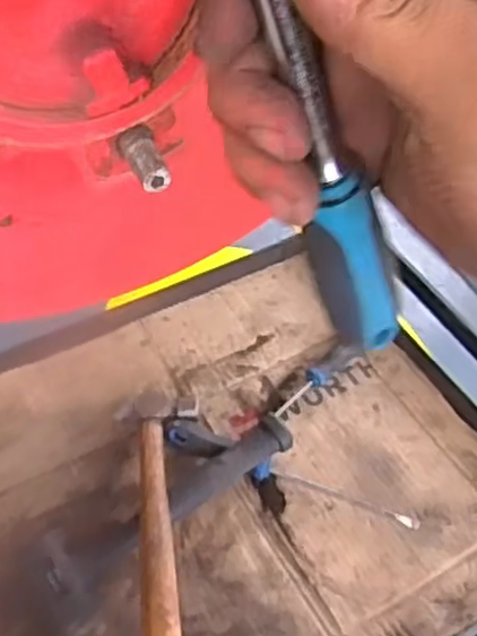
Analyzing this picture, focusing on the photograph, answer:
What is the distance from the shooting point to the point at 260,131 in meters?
0.19

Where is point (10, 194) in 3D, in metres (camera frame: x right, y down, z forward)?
(-0.085, -0.046, 0.281)

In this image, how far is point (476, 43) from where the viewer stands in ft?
0.50

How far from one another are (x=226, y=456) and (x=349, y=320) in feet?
1.74

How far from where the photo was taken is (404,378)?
887 millimetres

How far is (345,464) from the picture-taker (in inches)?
32.46

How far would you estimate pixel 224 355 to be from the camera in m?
0.90

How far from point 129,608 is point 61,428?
7.33 inches

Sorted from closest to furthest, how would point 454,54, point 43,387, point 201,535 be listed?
point 454,54 < point 201,535 < point 43,387

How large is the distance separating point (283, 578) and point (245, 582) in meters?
0.04

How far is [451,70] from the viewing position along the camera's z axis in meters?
0.15

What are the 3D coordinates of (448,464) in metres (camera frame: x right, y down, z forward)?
(0.212, 0.146, 0.829)

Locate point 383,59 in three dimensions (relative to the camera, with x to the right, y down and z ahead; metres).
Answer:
(0.030, -0.054, 0.159)

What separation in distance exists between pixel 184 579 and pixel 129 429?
158 mm

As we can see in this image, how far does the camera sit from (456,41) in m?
0.15

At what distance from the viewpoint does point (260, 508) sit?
79.3cm

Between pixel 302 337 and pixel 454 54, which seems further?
pixel 302 337

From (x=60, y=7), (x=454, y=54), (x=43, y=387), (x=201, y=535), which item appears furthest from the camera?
(x=43, y=387)

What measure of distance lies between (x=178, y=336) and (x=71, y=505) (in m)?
0.23

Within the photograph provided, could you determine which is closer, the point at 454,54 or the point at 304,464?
the point at 454,54

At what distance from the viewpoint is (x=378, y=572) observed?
2.480 ft
